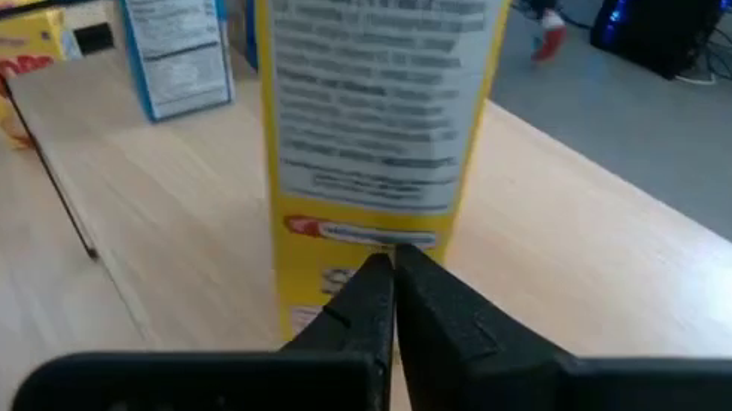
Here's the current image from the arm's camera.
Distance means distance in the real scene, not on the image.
* **the spot at (x=573, y=410) → the spot at (x=516, y=347) length:** 27 mm
* **depth reading for the spot at (x=63, y=280):** 329 mm
* **depth order the spot at (x=673, y=2) vs the spot at (x=239, y=221) - farther:** the spot at (x=673, y=2)
* **nearer to lens (the spot at (x=573, y=410) / the spot at (x=656, y=67)):** the spot at (x=573, y=410)
* **range to the spot at (x=516, y=347):** 63 mm
